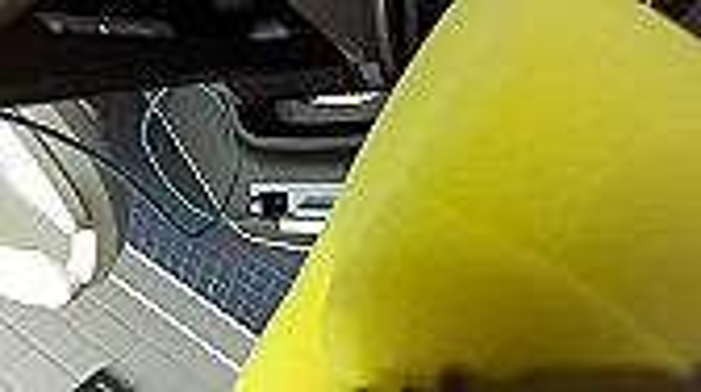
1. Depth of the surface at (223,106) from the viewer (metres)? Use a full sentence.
Relative to the camera, the surface at (223,106) sits at a depth of 0.449 m.
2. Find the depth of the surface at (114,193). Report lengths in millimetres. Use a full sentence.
The camera is separated from the surface at (114,193) by 515 mm.
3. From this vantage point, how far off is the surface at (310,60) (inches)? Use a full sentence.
From where the picture was taken, the surface at (310,60) is about 10.0 in away.
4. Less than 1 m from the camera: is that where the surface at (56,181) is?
yep
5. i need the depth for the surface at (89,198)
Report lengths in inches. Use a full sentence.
The surface at (89,198) lies at roughly 19.0 in from the camera.
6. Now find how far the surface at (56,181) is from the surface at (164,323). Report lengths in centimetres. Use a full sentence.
Between the surface at (164,323) and the surface at (56,181), the distance is 62.8 cm.
